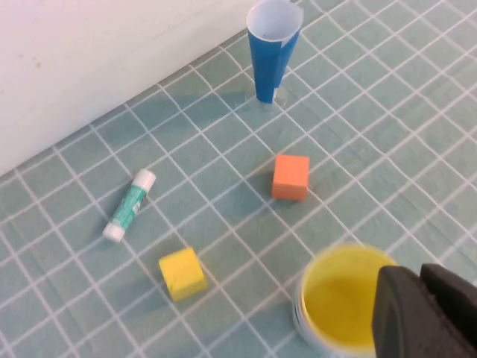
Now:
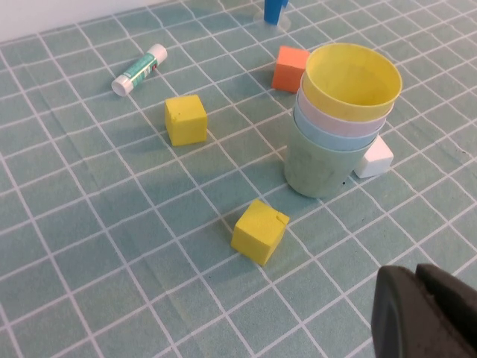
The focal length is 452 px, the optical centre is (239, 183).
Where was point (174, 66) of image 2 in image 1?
[166, 185]
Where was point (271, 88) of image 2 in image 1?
[271, 198]
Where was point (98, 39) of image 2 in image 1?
[81, 165]
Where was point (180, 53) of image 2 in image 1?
[170, 166]
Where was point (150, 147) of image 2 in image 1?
[151, 306]
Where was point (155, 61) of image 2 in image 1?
[144, 192]
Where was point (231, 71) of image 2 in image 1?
[226, 180]
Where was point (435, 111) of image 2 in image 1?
[454, 197]
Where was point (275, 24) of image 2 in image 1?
[270, 103]
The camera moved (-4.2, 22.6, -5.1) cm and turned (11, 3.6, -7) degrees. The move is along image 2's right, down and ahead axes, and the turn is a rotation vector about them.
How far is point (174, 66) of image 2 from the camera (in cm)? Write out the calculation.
Match in image 1: (166, 185)
Lens distortion: small
Without the rotation = (166, 185) rotated by (-11, -3.6, 7) degrees = (130, 262)
Shift in y = 262 − 66 = 196 px
Pixels from centre = 262 − 183 = 79 px
Depth = (focal length × move down − pixels from centre × move ahead) / shift = (452 × 22.6 − 79 × (-5.1)) / 196 = (10215.2 − (-402.9)) / 196 = 10618.1 / 196 = 54.2 cm
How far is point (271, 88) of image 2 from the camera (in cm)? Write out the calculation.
Match in image 1: (271, 198)
Lens distortion: small
Without the rotation = (271, 198) rotated by (-11, -3.6, 7) degrees = (235, 288)
Shift in y = 288 − 88 = 200 px
Pixels from centre = 288 − 183 = 105 px
Depth = (focal length × move down − pixels from centre × move ahead) / shift = (452 × 22.6 − 105 × (-5.1)) / 200 = (10215.2 − (-535.5)) / 200 = 10750.7 / 200 = 53.8 cm
